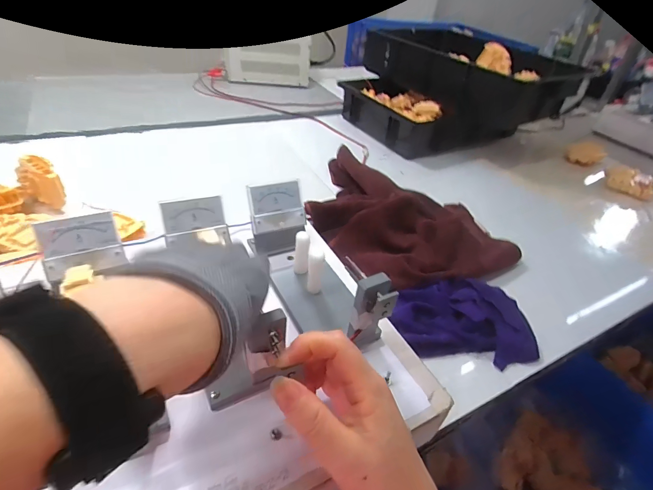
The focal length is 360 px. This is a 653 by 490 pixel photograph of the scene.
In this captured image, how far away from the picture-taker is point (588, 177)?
1.232 m

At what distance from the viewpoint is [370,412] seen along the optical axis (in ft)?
0.741

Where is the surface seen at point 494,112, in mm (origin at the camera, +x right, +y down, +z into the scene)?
(384, -302, 823)

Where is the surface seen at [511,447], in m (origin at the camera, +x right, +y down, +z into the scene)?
(0.434, 0.473, 0.843)

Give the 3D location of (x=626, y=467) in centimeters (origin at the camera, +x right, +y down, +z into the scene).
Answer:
(66.5, 49.3, 79.8)

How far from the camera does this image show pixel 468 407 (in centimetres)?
39.0

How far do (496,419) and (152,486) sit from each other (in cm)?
85.7

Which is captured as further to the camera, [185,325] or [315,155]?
[315,155]

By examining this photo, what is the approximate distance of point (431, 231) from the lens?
57.4cm

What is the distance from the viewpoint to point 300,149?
2.749 feet

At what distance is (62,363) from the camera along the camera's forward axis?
4.29 inches

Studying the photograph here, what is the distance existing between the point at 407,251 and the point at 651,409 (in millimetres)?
763

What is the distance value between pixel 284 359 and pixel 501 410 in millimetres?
854

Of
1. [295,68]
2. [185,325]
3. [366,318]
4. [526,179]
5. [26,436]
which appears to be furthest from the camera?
[526,179]

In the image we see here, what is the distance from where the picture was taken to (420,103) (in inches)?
35.63

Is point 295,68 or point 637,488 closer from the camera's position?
point 637,488

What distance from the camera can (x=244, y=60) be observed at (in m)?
1.088

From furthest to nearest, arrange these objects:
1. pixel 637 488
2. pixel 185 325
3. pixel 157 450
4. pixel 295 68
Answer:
1. pixel 295 68
2. pixel 637 488
3. pixel 157 450
4. pixel 185 325

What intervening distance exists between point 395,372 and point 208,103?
2.996ft

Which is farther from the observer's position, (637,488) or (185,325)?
(637,488)

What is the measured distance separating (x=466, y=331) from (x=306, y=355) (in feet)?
0.939

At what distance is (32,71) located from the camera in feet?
4.118

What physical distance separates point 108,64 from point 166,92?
61.1cm
